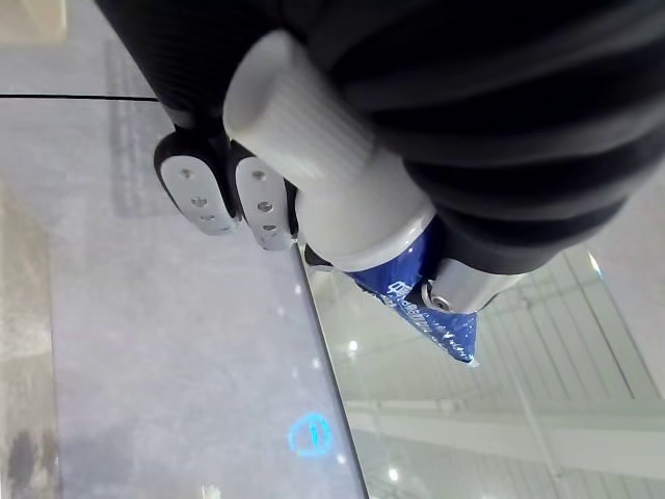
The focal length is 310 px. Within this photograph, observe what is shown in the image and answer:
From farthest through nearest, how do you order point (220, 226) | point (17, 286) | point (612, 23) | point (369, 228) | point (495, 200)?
1. point (17, 286)
2. point (220, 226)
3. point (369, 228)
4. point (495, 200)
5. point (612, 23)

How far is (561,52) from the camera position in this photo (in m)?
0.038

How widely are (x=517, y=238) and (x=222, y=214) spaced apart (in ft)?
0.283

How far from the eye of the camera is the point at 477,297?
0.093m

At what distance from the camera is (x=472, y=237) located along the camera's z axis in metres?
0.069

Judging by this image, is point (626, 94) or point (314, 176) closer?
point (626, 94)

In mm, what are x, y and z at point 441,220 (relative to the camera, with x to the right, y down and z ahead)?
(25, -10, 78)

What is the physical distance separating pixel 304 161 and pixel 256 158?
0.022m

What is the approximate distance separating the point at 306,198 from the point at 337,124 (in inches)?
0.94

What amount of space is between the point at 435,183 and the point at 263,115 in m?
0.034

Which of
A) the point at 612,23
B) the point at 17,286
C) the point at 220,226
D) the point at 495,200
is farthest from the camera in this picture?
the point at 17,286

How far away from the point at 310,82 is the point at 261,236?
0.217ft

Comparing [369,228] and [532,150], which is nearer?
[532,150]

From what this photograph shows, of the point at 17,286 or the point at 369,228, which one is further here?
the point at 17,286

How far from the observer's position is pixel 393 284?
9.7 centimetres

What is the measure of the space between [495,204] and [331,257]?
4.5 cm

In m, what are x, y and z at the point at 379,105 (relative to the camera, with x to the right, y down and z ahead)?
(0.006, -0.026, 0.052)

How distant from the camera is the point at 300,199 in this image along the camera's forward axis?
8.3 centimetres

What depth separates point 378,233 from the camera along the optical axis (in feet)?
0.254

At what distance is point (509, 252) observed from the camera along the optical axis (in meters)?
0.069

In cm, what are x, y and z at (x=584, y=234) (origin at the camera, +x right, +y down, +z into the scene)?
(4.7, -0.5, 6.1)

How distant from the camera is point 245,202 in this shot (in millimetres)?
95

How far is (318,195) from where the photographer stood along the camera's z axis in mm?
76
